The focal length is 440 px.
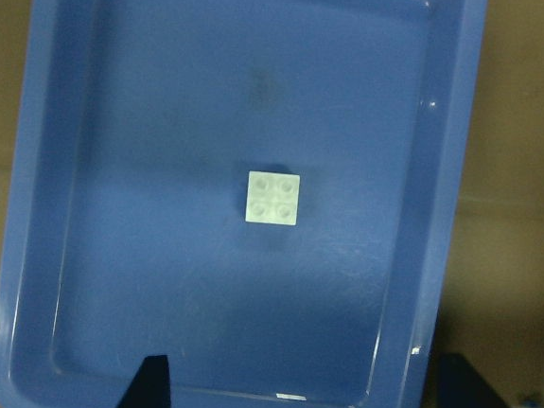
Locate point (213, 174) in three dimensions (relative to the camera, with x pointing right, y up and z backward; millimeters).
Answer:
(-43, 22, -322)

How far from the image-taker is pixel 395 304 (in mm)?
317

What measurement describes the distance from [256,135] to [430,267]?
15.4cm

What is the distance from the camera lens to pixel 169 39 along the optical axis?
1.025 feet

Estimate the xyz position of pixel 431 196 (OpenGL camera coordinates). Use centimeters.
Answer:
(11.2, 0.5, -30.5)

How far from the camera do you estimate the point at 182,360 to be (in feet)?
1.072

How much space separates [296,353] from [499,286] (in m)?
0.170

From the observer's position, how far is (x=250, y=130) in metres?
0.322

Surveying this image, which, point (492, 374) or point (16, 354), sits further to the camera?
point (492, 374)

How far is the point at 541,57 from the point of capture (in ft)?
1.109

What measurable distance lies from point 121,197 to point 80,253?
50 millimetres

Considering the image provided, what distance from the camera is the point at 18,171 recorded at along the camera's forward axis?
0.885ft

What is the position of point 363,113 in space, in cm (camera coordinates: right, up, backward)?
(6.9, 6.8, -32.9)

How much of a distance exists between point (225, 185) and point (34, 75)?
141mm

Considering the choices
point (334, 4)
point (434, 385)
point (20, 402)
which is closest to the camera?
point (20, 402)

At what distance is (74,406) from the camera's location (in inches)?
11.34

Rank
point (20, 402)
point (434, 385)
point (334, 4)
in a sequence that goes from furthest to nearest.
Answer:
1. point (434, 385)
2. point (334, 4)
3. point (20, 402)

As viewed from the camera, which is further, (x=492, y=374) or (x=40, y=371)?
(x=492, y=374)

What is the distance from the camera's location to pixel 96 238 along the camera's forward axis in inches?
12.53

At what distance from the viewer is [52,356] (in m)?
0.309

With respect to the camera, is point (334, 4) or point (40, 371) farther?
point (334, 4)

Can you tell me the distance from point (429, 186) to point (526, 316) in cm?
14.5

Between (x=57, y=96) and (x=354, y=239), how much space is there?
0.230m
